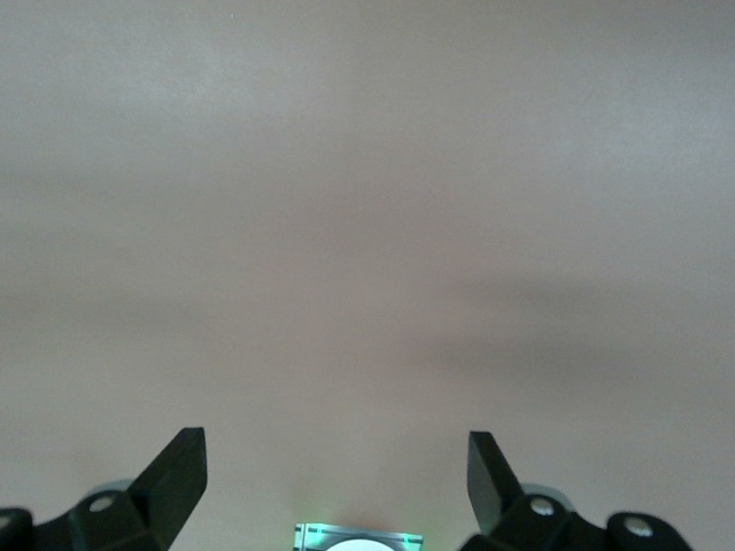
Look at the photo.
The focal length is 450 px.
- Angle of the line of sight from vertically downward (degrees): 15
